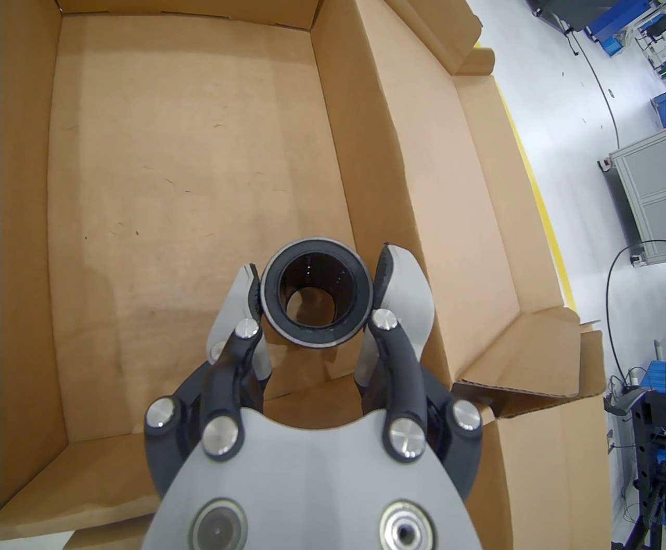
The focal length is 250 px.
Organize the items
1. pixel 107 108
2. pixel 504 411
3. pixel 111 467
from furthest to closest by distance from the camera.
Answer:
pixel 107 108 → pixel 504 411 → pixel 111 467

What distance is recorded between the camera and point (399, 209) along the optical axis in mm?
155

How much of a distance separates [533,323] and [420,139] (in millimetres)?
204

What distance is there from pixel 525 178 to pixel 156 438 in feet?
1.324

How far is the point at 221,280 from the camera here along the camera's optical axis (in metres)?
0.167

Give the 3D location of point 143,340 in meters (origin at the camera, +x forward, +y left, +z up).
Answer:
(0.148, 0.110, -0.047)

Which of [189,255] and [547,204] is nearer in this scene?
[189,255]

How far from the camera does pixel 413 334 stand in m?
0.096

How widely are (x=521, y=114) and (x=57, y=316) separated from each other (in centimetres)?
219.4

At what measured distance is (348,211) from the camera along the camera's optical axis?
20.5cm

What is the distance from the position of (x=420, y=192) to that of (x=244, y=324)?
12.7 cm

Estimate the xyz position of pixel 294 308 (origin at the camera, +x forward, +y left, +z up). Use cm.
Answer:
(17.8, 2.2, -3.2)

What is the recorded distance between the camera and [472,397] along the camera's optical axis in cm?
13.8

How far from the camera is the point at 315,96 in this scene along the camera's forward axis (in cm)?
21.4

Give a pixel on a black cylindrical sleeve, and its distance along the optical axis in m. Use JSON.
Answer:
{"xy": [312, 334], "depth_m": 0.106}

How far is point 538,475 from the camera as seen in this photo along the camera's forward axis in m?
0.170

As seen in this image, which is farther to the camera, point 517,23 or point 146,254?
point 517,23

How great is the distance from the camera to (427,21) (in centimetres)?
22.9
